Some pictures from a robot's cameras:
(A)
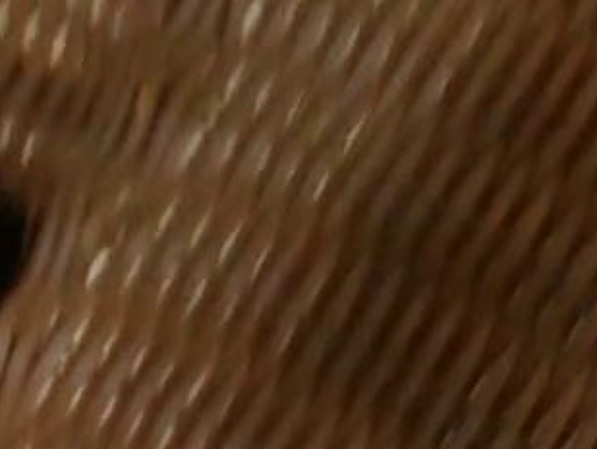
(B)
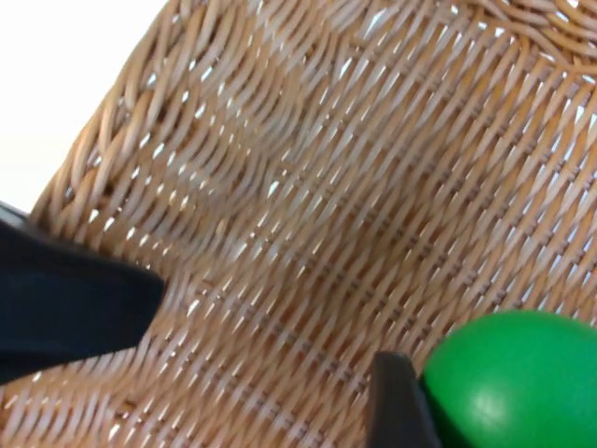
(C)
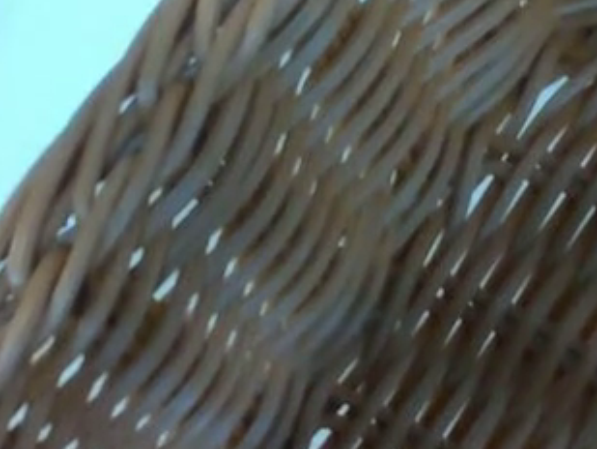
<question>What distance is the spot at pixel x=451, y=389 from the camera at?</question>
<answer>About 23.0 centimeters.</answer>
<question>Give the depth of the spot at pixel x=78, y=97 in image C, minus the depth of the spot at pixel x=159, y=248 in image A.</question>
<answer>11.6 centimeters.</answer>
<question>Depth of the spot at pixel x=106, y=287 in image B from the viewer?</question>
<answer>About 15.8 centimeters.</answer>
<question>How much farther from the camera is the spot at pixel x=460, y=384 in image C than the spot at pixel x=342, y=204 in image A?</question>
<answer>6.2 centimeters.</answer>
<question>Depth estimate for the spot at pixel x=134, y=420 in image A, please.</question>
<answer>About 17.1 centimeters.</answer>
